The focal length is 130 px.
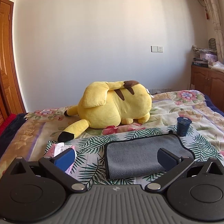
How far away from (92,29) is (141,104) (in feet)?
3.981

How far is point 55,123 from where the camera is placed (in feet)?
2.222

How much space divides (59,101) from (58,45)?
2.363 ft

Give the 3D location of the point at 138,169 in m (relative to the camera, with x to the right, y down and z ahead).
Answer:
(0.073, 0.161, 0.329)

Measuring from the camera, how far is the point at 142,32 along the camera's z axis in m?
1.339

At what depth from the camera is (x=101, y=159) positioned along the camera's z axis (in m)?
0.405

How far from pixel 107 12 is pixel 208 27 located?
1.545 metres

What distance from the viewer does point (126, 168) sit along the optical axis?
33.6 centimetres

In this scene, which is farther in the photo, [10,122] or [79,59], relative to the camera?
[79,59]

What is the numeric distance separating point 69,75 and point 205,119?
1.457m

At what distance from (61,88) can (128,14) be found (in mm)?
1250

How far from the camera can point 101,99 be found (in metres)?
0.564

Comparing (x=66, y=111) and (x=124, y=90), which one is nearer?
(x=124, y=90)

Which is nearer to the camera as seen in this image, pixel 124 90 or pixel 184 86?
pixel 124 90

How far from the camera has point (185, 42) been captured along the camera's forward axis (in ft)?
4.560

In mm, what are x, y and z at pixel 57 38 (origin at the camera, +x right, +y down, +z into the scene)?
(-663, -898, 1260)

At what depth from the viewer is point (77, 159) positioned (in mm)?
408

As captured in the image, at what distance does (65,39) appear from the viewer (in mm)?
1284

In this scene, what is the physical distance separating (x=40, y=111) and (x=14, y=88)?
0.925 meters

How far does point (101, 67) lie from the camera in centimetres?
148.2

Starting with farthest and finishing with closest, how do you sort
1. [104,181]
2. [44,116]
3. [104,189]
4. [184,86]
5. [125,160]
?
[184,86], [44,116], [125,160], [104,181], [104,189]

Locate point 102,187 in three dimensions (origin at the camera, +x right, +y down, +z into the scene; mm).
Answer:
(-5, 39, 58)

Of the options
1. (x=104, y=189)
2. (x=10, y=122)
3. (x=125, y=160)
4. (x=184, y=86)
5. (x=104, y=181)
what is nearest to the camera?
(x=104, y=189)
